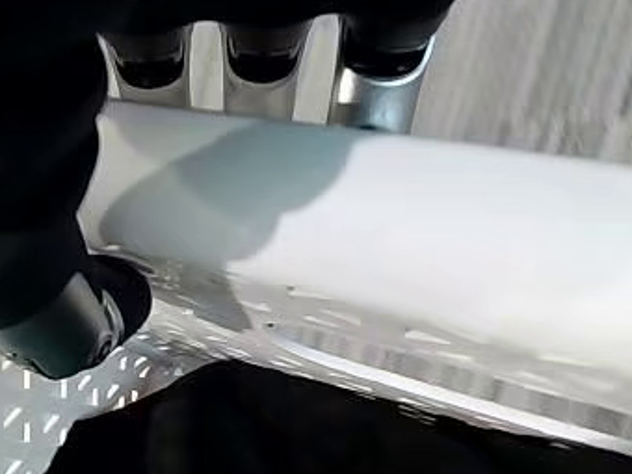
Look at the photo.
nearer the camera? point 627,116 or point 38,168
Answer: It looks like point 38,168 is nearer.
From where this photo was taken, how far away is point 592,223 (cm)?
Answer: Roughly 8.5 centimetres from the viewpoint.
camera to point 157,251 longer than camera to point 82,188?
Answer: Yes
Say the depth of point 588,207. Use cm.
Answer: Looks like 8.7 centimetres.
